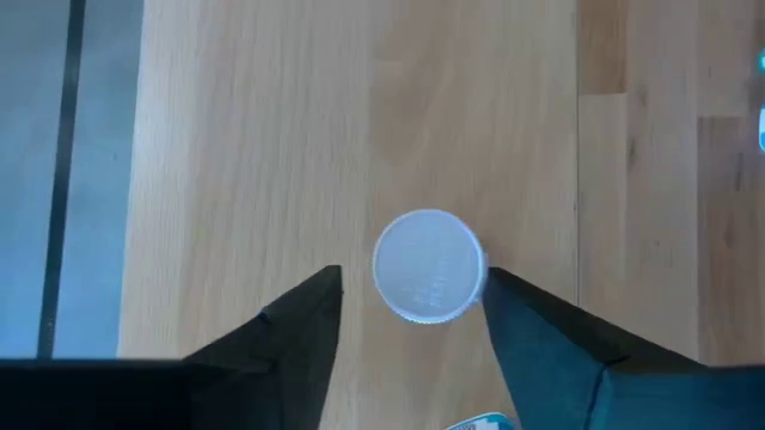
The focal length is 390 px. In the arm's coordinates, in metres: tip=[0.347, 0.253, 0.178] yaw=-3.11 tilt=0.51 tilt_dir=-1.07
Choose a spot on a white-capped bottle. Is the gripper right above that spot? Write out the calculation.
White-capped bottle: at (429, 265)
Spot straight below the gripper: (421, 285)
Error right in the picture ≈ 0.005 m
Error up in the picture ≈ 0.006 m
Picture right, in the arm's axes = (cos(yaw), sin(yaw)) = (cos(-3.11), sin(-3.11)) = (-1.000, -0.032)
Picture up, in the arm's axes = (-sin(yaw), cos(yaw)) = (0.032, -1.000)
Move = error right * picture right + error up * picture up = 0.005 * (-1.000, -0.032) + 0.006 * (0.032, -1.000) = (-0.005, -0.006) m
Goal = tip + move = (0.347, 0.253) + (-0.005, -0.006) = (0.342, 0.247) m
Length of the move = sqrt((-0.005)^2 + (-0.006)^2) = 0.008 m
Lined up (within 0.02 m)? 0.008 < 0.02, so yes
